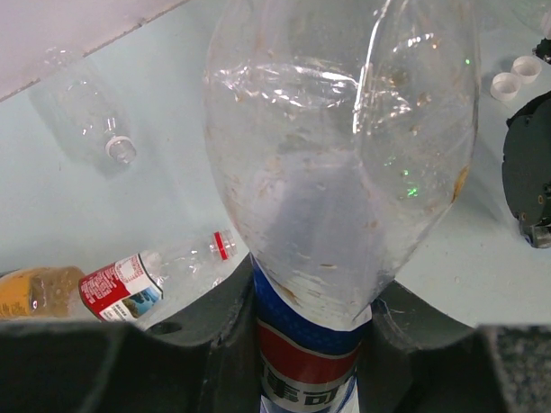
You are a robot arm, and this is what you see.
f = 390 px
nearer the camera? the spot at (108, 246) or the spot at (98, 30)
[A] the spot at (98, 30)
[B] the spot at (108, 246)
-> B
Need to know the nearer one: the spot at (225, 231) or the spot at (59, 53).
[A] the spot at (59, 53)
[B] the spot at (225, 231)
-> B
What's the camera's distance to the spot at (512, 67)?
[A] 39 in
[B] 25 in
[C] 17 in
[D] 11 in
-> C
